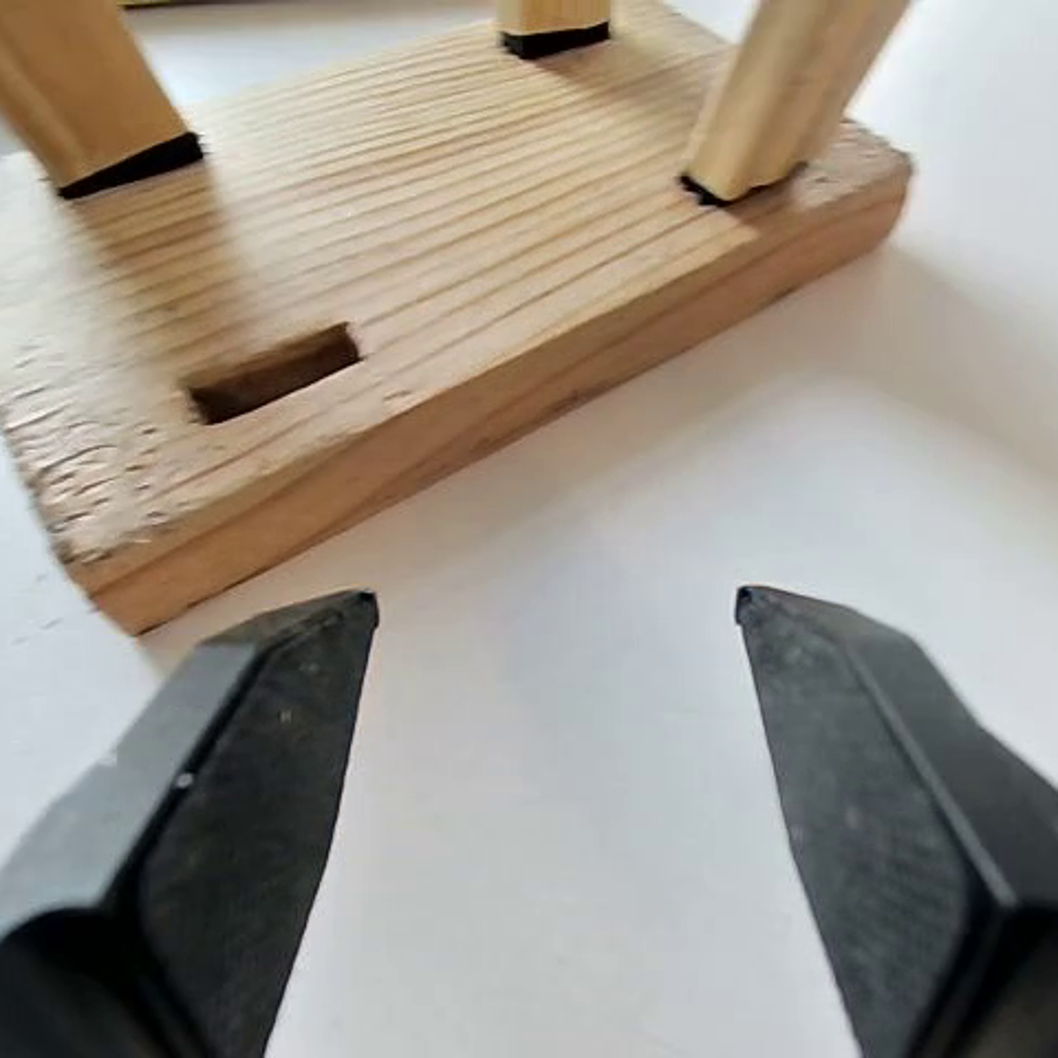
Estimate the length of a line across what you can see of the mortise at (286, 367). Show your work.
Actual size: about 3.3 cm
Opposite edges: (195, 404), (352, 341)
Size in pixels = sqrt((352 - 195)^2 + (404 - 341)^2) = 169 px
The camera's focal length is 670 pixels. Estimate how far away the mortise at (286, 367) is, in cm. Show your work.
Depth = focal length * actual size / size in pixels = 670 * 3.3 / 169 = 13.1 cm
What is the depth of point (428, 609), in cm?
13.6
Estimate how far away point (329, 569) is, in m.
0.139
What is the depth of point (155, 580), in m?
0.122
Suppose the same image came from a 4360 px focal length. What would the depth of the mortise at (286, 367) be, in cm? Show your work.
Depth = focal length * actual size / size in pixels = 4360 * 3.3 / 169 = 85.1 cm
